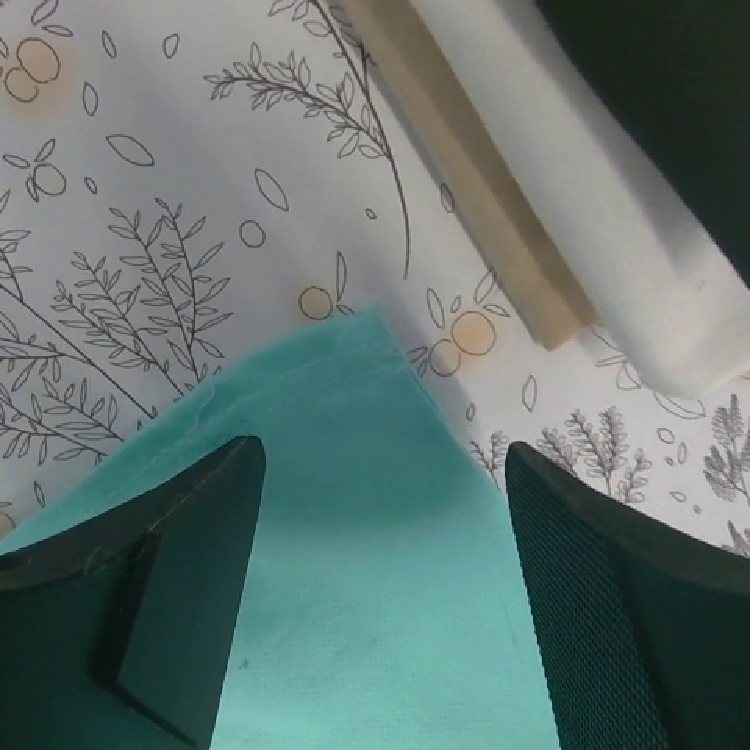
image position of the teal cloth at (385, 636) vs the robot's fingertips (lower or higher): lower
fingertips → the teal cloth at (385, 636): 2.5 inches
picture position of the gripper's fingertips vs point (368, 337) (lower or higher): lower
